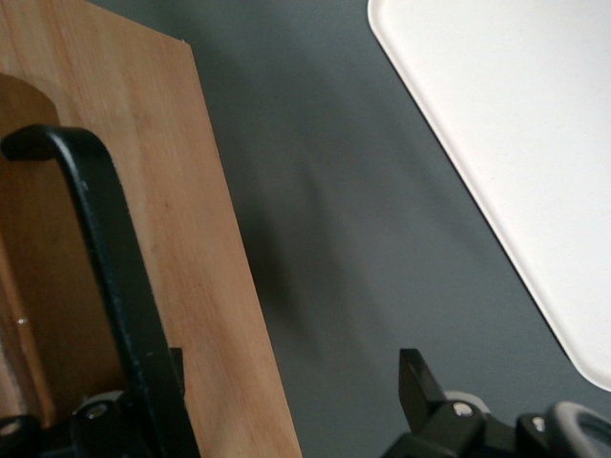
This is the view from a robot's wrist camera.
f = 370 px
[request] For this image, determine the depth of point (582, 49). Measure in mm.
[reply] 255 millimeters.
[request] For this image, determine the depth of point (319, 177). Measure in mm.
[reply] 356 millimeters.
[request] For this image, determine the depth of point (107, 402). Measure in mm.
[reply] 101 millimeters.
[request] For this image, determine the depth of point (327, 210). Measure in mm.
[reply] 359 millimeters.
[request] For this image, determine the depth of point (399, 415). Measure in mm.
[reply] 367 millimeters.
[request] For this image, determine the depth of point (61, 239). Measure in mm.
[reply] 119 millimeters.
